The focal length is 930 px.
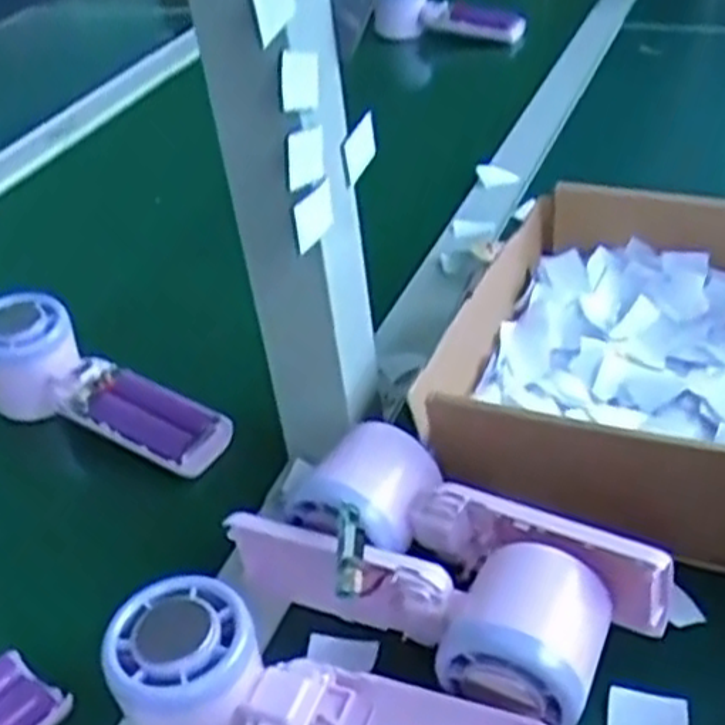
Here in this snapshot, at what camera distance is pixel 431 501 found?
1.298ft

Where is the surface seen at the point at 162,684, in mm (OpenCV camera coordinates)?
(-72, 116, 335)

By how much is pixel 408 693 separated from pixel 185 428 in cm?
21.2

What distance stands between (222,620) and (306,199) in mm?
171

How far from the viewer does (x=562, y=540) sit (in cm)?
36.1

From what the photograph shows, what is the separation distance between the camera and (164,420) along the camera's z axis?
0.506m

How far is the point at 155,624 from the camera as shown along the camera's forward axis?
35.3 cm

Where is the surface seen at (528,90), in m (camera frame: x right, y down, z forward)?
(0.158, -0.260, 0.890)

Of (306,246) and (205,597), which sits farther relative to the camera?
(306,246)

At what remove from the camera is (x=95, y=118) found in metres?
0.872

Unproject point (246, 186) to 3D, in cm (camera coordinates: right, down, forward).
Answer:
(-4.7, -7.2, 38.2)

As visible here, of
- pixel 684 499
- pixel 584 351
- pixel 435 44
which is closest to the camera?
pixel 684 499

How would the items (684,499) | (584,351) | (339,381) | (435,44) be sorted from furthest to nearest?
1. (435,44)
2. (584,351)
3. (339,381)
4. (684,499)

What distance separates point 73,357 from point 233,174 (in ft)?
0.680

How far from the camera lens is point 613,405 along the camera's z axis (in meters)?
0.470

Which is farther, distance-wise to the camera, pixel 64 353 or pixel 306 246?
pixel 64 353

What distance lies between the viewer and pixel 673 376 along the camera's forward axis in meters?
0.479

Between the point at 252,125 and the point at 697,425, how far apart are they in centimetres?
26.3

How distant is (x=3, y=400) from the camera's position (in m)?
0.536

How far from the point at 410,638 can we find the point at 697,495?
0.134 metres

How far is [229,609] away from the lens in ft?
1.169

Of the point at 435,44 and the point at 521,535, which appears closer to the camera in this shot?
the point at 521,535

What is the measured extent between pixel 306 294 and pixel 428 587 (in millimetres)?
137
